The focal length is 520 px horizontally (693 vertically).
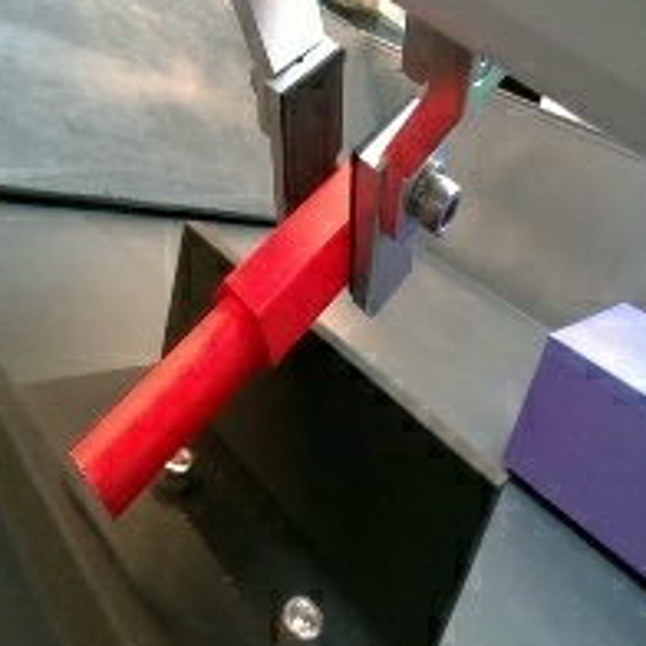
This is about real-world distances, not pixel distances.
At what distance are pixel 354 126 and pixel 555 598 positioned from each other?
459 millimetres

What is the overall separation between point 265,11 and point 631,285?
457 millimetres

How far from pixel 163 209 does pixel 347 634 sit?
0.904 feet

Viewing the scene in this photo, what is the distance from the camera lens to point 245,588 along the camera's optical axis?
123mm

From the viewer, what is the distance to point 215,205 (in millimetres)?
378

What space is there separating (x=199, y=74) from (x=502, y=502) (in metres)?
0.324

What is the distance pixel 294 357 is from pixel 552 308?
0.427 metres

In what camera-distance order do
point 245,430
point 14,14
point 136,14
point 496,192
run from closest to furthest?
point 245,430, point 14,14, point 136,14, point 496,192

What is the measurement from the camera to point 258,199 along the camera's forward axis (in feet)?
1.366

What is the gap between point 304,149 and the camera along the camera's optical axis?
0.459 feet

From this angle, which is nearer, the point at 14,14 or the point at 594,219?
the point at 14,14

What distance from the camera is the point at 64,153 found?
0.297 metres

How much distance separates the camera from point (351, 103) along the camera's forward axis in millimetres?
579

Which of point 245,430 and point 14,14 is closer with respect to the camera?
point 245,430

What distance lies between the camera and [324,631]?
4.79 inches

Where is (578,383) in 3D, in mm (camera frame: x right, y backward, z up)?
(107, -215, -19)

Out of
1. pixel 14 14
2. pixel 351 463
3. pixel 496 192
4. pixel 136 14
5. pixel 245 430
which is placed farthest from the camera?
pixel 496 192

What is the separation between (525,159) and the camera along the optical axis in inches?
20.88

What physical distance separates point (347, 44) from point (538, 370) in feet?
1.547

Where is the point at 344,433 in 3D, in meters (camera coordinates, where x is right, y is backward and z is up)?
(0.006, -0.136, -0.022)

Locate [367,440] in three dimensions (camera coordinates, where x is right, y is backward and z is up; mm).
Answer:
(11, -132, -23)

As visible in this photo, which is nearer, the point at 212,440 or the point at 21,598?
the point at 21,598

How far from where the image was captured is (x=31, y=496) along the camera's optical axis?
0.260 ft
